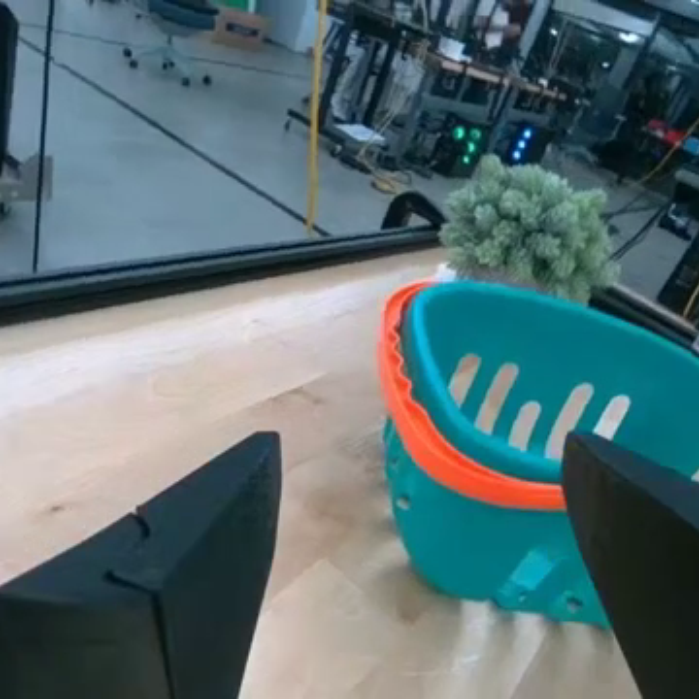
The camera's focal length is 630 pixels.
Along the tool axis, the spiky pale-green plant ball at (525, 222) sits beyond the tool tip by 400 millimetres.
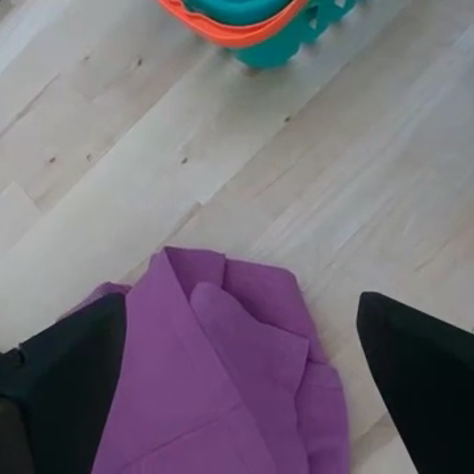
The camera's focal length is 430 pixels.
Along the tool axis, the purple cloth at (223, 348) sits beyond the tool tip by 107 millimetres.
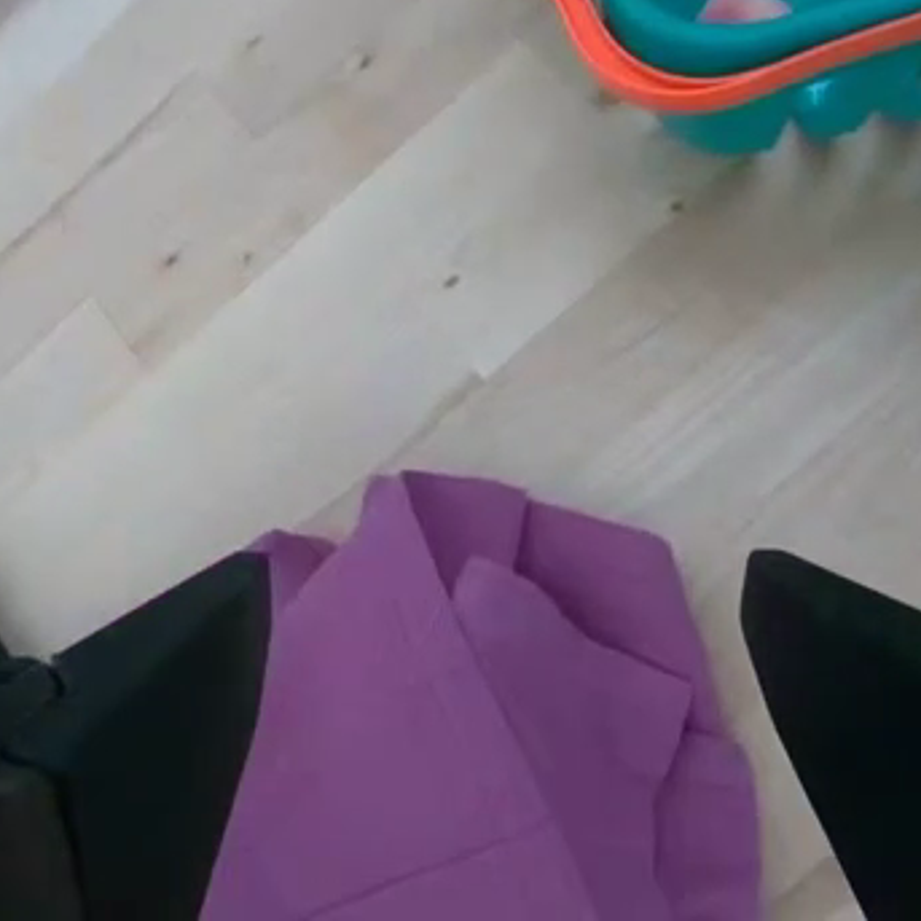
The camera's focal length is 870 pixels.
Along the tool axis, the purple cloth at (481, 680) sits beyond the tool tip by 98 millimetres.
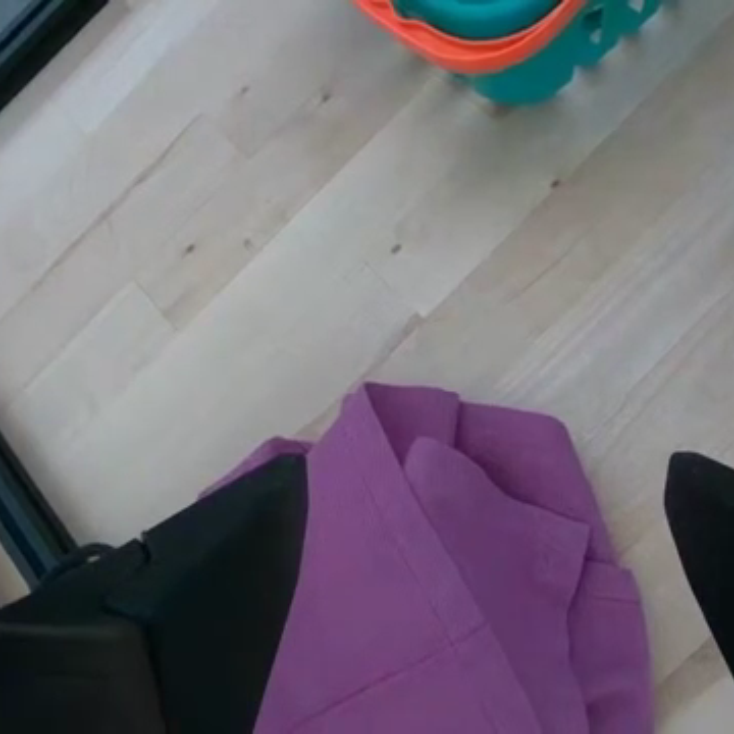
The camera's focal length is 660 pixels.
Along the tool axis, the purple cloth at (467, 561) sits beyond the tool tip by 103 millimetres.
